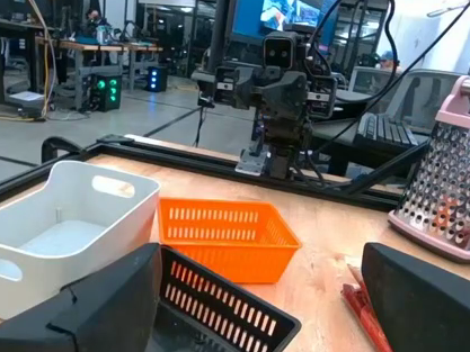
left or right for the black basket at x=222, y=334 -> left
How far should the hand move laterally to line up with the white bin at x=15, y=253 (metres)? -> left: 0.171 meters
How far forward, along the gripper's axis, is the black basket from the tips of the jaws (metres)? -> 0.164 meters
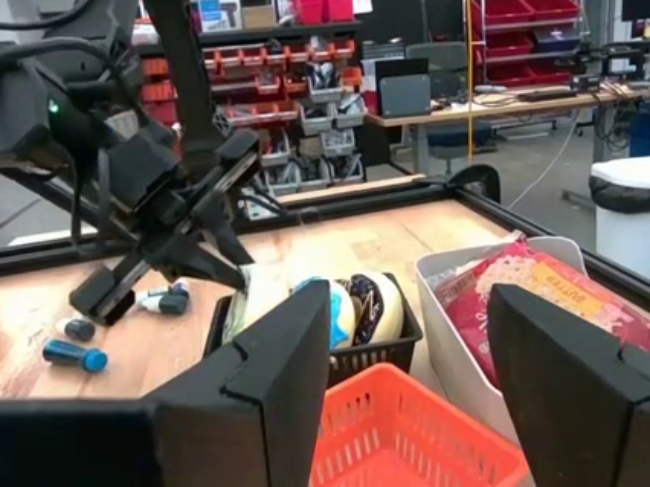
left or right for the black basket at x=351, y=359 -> left
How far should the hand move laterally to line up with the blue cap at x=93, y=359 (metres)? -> left: 0.237 meters
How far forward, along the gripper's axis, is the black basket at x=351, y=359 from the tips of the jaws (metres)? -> 0.180 meters
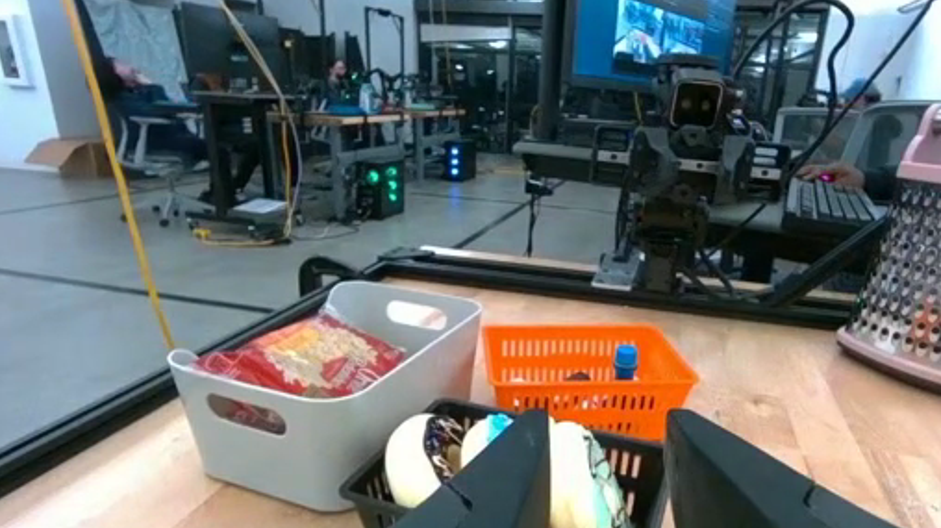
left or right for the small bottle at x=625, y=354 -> right
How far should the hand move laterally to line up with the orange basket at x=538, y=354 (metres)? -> left: 0.021 meters
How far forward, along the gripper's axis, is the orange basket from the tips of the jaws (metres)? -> 0.381 meters
